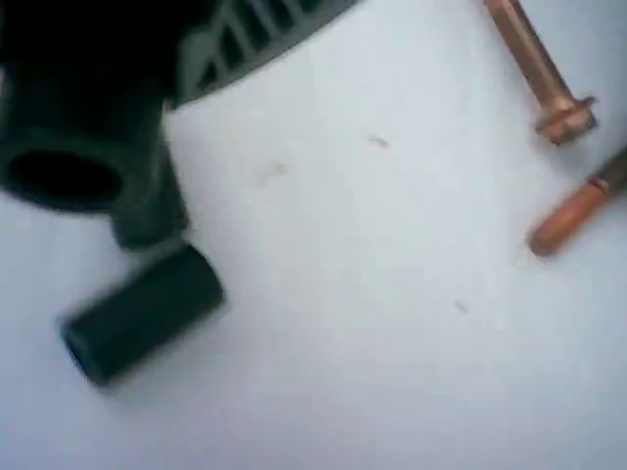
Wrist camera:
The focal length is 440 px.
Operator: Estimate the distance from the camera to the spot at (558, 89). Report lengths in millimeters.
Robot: 207 millimeters
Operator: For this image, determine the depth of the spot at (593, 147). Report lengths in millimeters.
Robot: 217 millimeters
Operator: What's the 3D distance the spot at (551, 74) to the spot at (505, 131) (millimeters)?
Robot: 31 millimeters
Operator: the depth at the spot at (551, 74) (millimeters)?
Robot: 207 millimeters
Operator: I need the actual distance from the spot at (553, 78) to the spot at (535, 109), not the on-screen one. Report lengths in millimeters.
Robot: 16 millimeters
